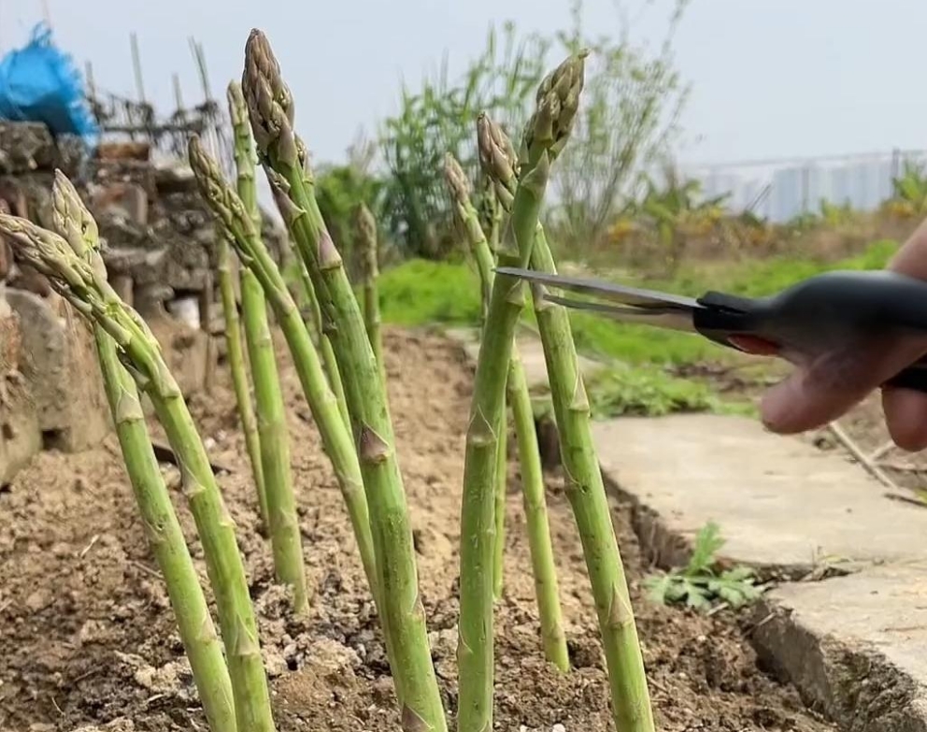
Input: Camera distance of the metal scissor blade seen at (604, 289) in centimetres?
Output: 52.4 cm
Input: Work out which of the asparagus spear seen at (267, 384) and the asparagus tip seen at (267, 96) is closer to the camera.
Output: The asparagus tip
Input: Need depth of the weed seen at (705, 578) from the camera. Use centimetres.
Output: 85.2 cm
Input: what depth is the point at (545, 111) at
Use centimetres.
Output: 53.8 cm
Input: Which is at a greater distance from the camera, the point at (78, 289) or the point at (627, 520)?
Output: The point at (627, 520)
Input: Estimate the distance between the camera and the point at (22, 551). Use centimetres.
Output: 87.2 cm
